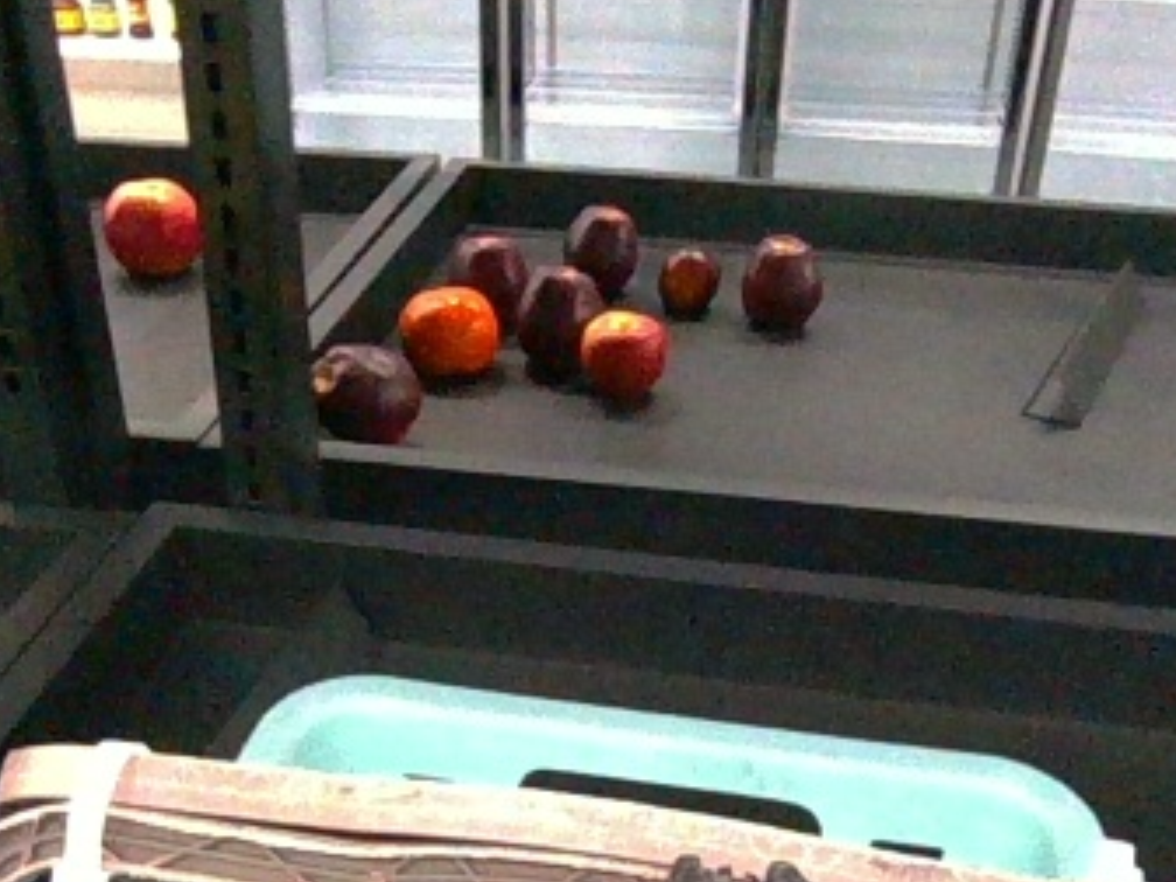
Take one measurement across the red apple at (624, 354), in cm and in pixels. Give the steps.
Real size ~ 8.7 cm
Opposite edges: (624, 309), (624, 404)
Size in the image = 404 - 309 = 95 px
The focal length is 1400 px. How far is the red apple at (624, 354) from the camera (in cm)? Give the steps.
Distance from the camera = focal length * real size / size in the image = 1400 * 8.7 / 95 = 128.2 cm
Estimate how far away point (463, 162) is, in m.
1.612
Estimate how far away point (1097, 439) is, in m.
1.220
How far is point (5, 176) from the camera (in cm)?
78.1
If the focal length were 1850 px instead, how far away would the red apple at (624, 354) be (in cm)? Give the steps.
Distance from the camera = focal length * real size / size in the image = 1850 * 8.7 / 95 = 169.4 cm
